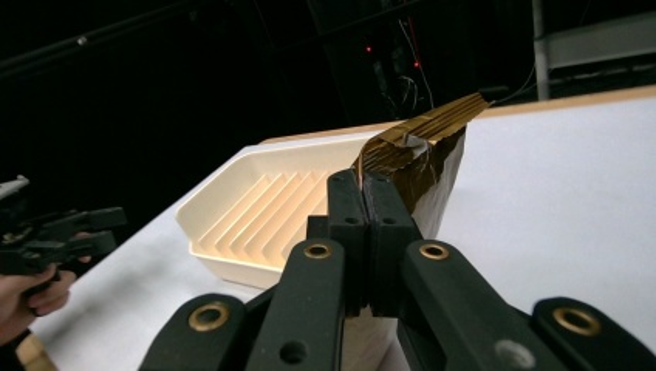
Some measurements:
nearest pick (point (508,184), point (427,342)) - Point (427,342)
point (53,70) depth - 102.3cm
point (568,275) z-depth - 23.1cm
